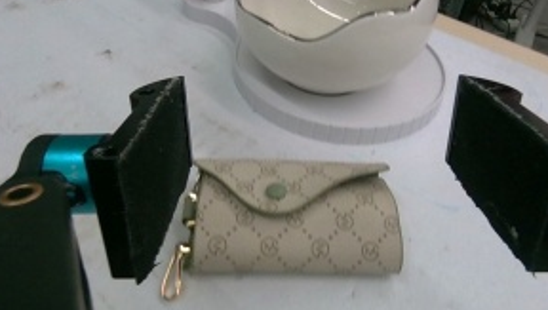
- How far from the white egg-shaped bowl at pixel (332, 4) is the small beige patterned key pouch at pixel (297, 219)?
- 0.191 m
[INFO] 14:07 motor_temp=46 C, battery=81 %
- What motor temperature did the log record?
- 46 C
- Give me the range from the camera to point (402, 137).
- 0.282 m
- The white egg-shaped bowl at pixel (332, 4) is how far from the camera?
- 0.316 m
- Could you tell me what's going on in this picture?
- A beige patterned pouch with a flap, a snap button and a gold-coloured clasp lies on a pale tabletop between two black gripper jaws. Behind it, a glossy white bowl with a wavy rim sits on a round white base. Some dark clutter is just visible past the table's edge.
- How much distance lies between point (145, 187) and point (40, 185), point to point?
- 0.019 m
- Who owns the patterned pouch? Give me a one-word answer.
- Unknown
